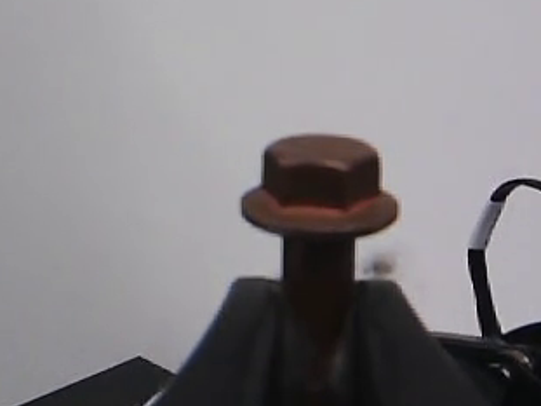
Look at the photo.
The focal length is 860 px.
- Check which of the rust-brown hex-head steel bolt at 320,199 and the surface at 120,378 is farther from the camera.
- The surface at 120,378
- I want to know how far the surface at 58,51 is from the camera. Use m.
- 0.861 metres
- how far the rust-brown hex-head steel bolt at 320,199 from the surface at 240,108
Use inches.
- 26.2 inches
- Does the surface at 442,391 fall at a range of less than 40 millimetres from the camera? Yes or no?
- No
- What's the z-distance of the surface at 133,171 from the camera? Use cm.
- 84.1 centimetres
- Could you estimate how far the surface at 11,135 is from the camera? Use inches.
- 36.2 inches
